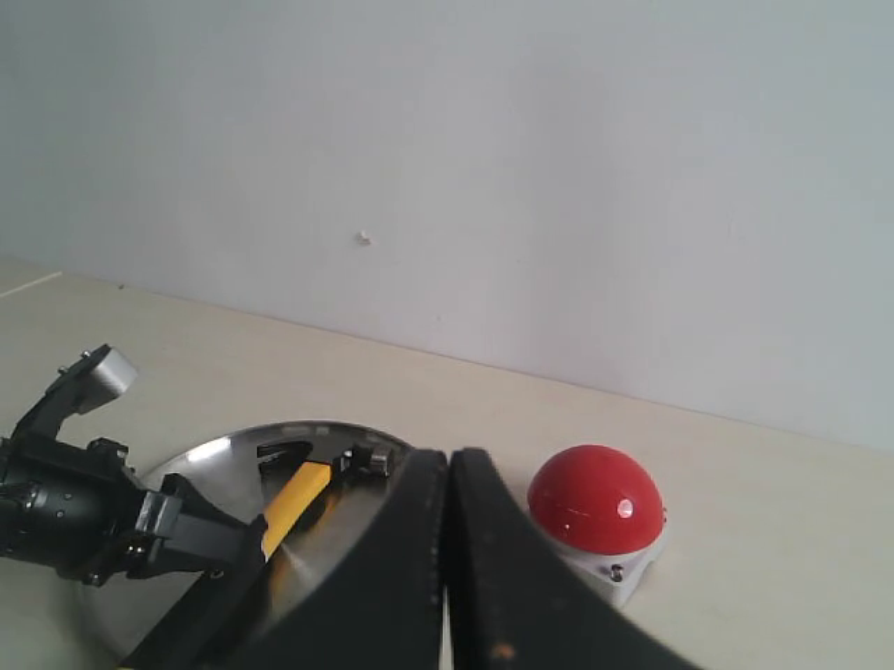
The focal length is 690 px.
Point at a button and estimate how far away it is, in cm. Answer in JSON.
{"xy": [597, 504], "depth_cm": 45.0}
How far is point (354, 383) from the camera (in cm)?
71.5
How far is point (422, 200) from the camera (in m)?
0.687
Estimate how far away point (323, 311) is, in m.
0.818
